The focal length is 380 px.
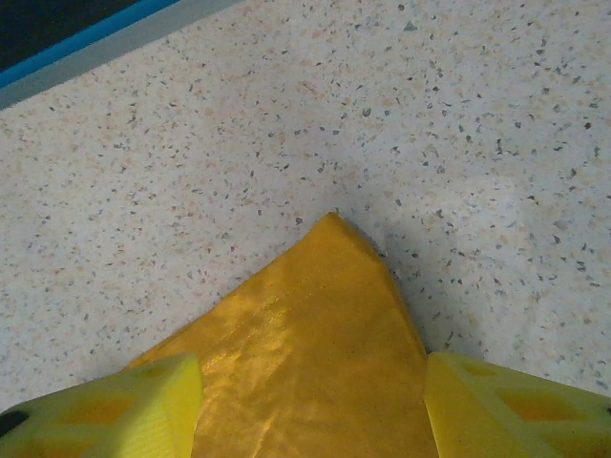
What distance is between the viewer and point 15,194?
0.708ft

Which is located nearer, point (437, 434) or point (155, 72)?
point (437, 434)

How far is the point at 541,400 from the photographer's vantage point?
0.229 ft

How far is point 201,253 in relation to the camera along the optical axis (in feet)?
0.592

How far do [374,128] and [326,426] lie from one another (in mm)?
130

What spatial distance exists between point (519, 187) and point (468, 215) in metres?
0.022

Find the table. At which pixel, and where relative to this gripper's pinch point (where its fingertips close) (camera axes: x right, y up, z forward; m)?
(477, 114), offset (0.067, 0.082, 0.056)

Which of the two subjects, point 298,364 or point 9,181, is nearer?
point 298,364

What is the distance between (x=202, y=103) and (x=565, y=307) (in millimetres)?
180

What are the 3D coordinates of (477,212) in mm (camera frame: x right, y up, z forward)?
(68, 8, 148)

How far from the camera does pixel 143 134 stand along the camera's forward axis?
0.193 m

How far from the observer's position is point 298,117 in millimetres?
170

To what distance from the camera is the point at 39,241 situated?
20.9cm

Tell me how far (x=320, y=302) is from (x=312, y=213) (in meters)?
0.039

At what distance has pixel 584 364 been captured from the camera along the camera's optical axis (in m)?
0.136

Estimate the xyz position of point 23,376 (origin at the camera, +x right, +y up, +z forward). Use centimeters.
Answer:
(-16.0, -8.1, 20.9)

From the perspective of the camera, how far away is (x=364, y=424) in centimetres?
15.4

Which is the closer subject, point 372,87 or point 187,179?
point 372,87
